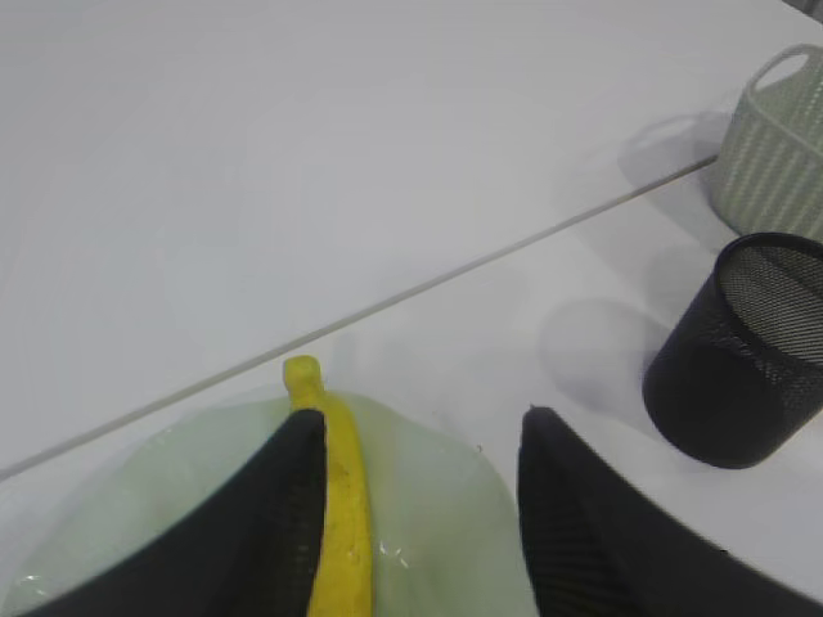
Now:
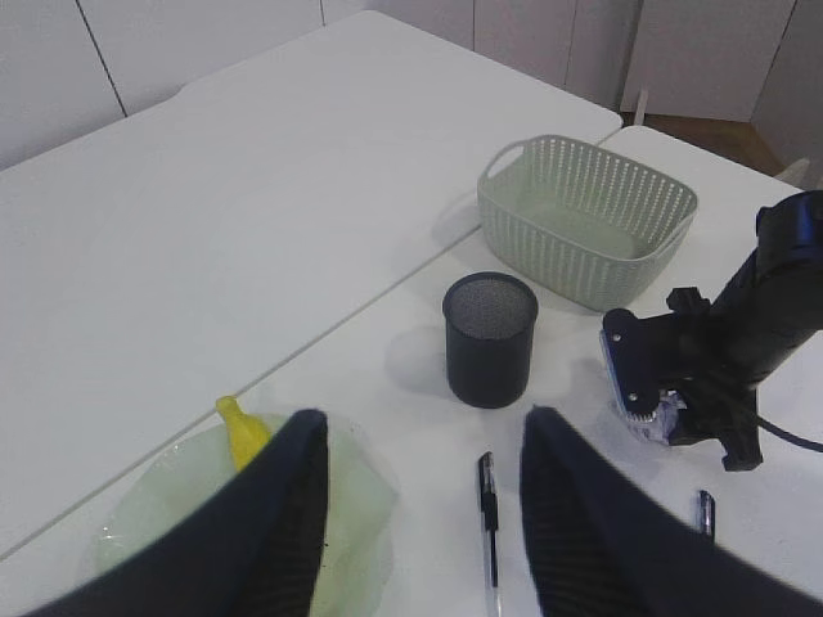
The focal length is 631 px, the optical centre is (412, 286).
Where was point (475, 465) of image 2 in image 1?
hidden
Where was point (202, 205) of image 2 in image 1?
[288, 54]
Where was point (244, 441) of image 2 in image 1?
hidden
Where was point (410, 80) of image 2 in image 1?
out of view
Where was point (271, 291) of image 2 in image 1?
[372, 194]
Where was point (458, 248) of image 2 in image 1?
[659, 194]
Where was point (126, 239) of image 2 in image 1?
[174, 76]
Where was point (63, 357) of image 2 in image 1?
[45, 221]
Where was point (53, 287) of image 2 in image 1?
[56, 117]
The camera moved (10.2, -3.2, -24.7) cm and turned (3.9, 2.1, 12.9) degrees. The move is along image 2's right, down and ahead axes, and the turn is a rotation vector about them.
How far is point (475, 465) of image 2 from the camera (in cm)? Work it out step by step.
In image 1: hidden, so can't triangulate
Estimated depth ≈ 55.6 cm
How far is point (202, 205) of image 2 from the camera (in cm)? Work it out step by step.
In image 1: (288, 54)
Lens distortion: small
Corrected for the turn = (288, 54) rotated by (-3.9, -2.1, -12.9) degrees = (223, 135)
Shift in y = 135 − 205 = -70 px
Pixels from centre = 135 − 286 = -151 px
Depth = (focal length × move down − pixels from centre × move ahead) / shift = (631 × (-3.2) − (-151) × (-24.7)) / (-70) = (-2019.2 − 3729.7) / (-70) = -5748.9 / (-70) = 82.1 cm
